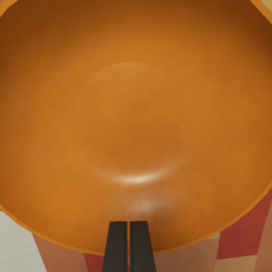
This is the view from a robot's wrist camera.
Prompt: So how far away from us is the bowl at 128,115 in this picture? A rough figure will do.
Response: about 8 inches

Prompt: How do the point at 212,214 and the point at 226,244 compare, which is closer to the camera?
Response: the point at 212,214

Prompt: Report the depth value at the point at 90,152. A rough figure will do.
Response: about 8 inches

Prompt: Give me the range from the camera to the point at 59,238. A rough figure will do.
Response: about 7 inches

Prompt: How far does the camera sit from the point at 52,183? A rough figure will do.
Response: about 8 inches

